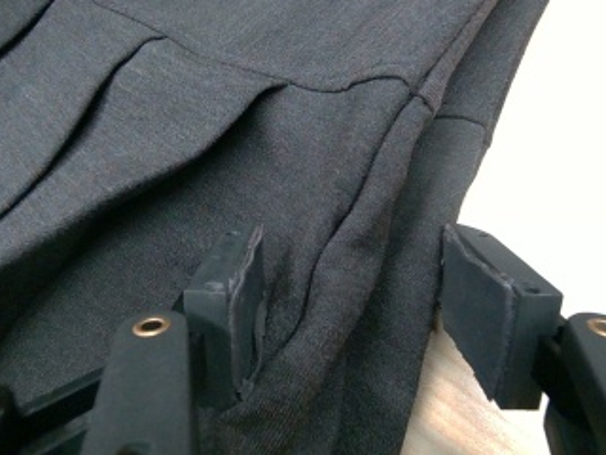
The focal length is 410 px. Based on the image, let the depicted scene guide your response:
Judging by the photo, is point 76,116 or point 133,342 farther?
point 76,116

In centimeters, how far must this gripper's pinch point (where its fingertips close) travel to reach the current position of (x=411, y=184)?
5.1

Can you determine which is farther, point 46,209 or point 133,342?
point 46,209

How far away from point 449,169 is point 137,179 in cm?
12.1

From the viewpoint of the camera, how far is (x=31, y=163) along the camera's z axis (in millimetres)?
173

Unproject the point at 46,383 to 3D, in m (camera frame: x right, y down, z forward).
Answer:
(-0.076, 0.047, 0.124)

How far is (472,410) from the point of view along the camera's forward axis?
0.108 metres

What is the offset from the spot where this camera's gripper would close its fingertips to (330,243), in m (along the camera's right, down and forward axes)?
(-0.004, -0.002, 0.006)

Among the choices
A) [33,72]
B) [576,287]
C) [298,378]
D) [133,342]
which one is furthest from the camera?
[33,72]

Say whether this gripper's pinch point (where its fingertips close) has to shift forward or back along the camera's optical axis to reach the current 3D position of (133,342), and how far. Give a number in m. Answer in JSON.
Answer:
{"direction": "back", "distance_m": 0.047}

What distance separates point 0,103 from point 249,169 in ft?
0.409

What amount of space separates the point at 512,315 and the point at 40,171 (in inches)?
7.07

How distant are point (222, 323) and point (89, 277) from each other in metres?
0.096

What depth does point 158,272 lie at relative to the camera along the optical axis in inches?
5.57

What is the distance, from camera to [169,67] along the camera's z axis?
0.185 meters

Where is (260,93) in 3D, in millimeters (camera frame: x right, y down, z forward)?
(-18, -56, 174)

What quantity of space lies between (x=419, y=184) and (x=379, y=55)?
0.194ft

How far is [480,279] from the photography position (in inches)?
3.16

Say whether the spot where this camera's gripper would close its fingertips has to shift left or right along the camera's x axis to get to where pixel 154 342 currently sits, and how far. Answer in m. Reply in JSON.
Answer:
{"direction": "left", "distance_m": 0.036}

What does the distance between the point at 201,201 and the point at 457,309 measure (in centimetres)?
10.6

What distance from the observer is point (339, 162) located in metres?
0.141

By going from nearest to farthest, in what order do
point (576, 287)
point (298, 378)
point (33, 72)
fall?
point (298, 378)
point (576, 287)
point (33, 72)

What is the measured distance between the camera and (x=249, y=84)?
176 mm

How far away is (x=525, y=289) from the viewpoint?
2.78 inches

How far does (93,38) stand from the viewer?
0.649 feet

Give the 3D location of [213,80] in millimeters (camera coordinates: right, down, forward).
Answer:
(-39, -64, 179)

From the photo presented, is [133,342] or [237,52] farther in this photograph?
[237,52]
